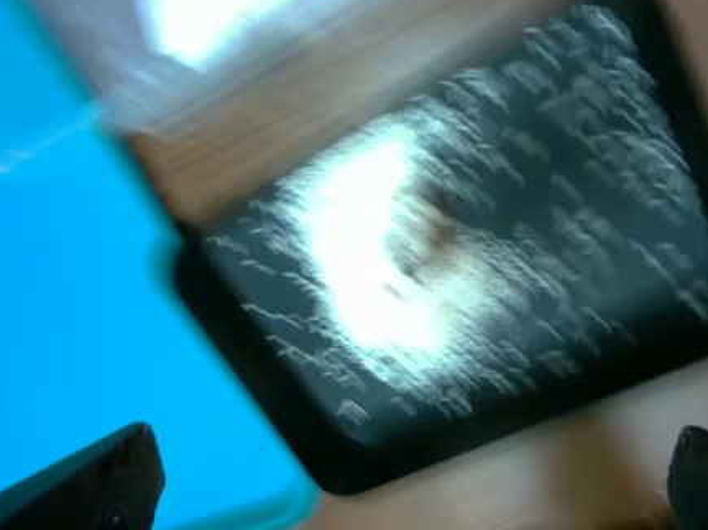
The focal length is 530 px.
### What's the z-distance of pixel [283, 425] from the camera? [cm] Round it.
34 cm

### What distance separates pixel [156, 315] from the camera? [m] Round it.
0.35 m

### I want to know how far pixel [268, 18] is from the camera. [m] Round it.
0.27 m

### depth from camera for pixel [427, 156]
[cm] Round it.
27 cm

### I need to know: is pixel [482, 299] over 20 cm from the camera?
yes

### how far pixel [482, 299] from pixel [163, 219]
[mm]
190 mm

